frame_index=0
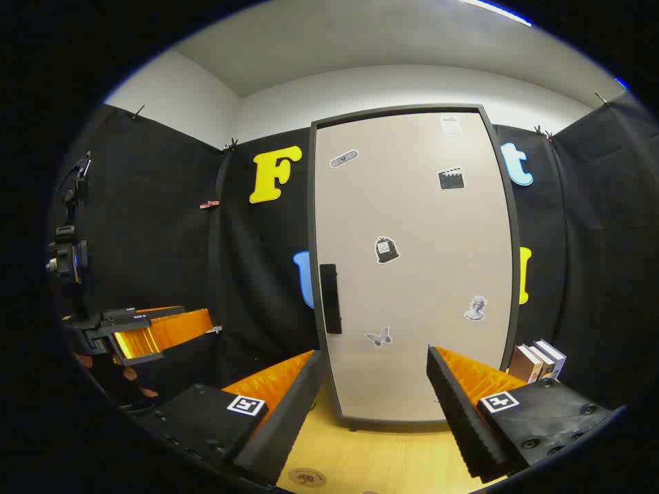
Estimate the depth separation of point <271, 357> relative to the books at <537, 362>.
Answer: about 782 millimetres
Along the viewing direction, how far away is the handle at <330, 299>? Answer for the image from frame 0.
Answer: about 349 millimetres
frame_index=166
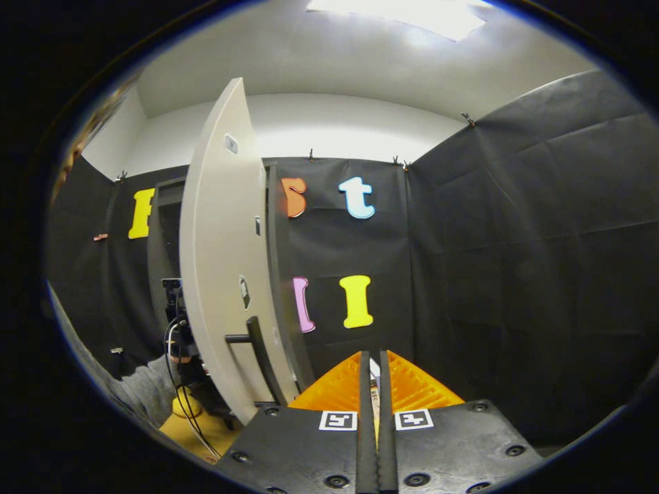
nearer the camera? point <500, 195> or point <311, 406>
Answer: point <311, 406>
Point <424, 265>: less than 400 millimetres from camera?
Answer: no
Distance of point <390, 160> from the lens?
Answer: about 1239 millimetres
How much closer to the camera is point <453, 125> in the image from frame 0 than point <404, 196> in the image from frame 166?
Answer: 896 millimetres
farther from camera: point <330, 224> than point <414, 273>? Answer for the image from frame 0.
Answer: yes
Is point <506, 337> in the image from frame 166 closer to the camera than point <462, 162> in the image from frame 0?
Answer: no
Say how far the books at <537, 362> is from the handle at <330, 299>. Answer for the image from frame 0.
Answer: about 507 millimetres
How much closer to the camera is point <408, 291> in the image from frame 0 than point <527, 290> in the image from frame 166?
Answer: 143 millimetres
